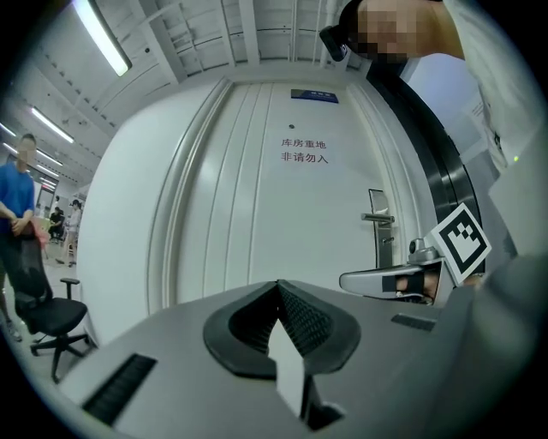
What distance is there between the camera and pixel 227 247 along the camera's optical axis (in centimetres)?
40.7

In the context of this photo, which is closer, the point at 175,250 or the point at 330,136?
the point at 175,250

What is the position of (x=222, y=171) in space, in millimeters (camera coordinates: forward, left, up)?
(478, 210, 187)

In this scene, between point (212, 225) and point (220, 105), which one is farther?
point (220, 105)

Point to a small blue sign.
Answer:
(314, 94)

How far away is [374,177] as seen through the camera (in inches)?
17.34

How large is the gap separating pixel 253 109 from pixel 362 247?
821 millimetres

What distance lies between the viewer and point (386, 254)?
0.363m

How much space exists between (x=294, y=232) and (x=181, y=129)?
0.761 m

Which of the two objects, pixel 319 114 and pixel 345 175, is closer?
pixel 345 175

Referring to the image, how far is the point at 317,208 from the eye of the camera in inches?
16.64

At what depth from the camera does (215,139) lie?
20.72 inches

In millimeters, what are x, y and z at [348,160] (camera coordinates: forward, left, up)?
(463, -300, 239)

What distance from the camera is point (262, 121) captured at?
0.538 m

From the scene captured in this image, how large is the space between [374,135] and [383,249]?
53.1 cm

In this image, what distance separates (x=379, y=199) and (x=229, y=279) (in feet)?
2.000

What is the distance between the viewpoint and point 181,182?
446 mm

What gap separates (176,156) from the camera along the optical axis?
1.494 ft
